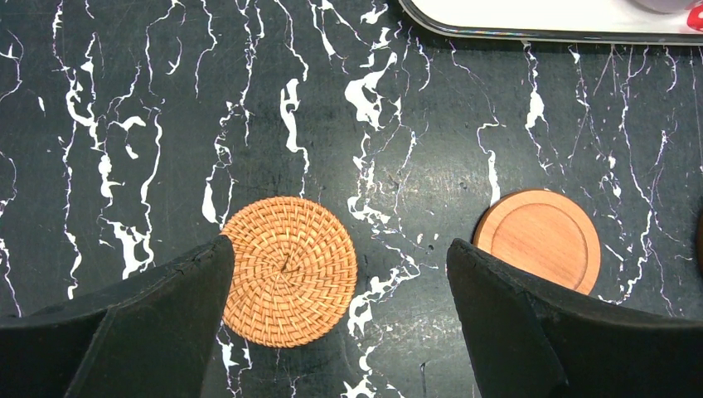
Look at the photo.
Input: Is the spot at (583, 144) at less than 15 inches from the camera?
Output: yep
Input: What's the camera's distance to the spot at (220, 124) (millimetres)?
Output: 246 millimetres
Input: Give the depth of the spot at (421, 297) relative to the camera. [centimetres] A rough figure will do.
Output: 24 centimetres
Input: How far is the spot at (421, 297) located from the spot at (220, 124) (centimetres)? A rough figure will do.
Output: 18 centimetres
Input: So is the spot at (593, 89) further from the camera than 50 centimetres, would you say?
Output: nope
